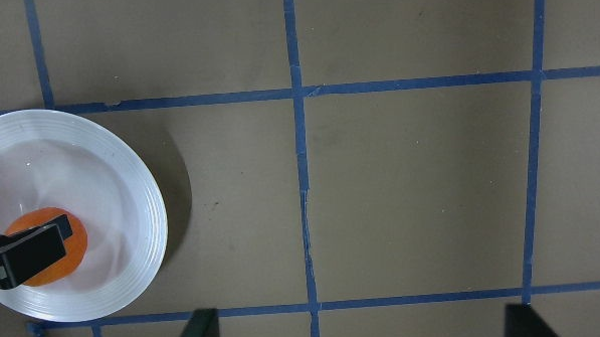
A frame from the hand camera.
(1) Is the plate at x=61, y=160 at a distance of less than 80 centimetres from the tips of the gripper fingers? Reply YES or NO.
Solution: YES.
